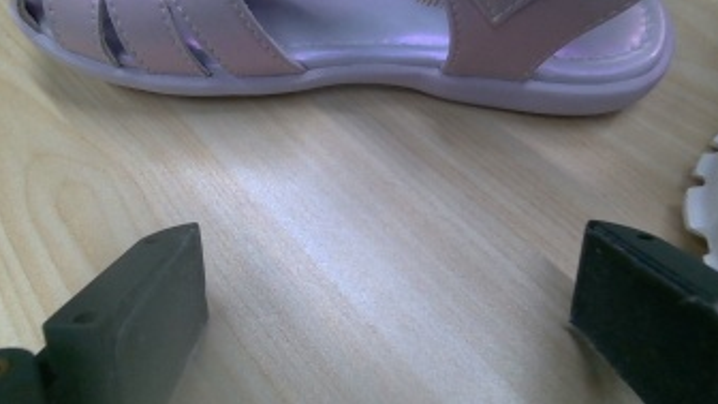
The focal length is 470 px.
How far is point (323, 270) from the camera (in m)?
0.106
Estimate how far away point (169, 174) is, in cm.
12.0
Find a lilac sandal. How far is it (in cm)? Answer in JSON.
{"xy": [528, 37], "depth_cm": 10.3}
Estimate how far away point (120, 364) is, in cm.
6.1
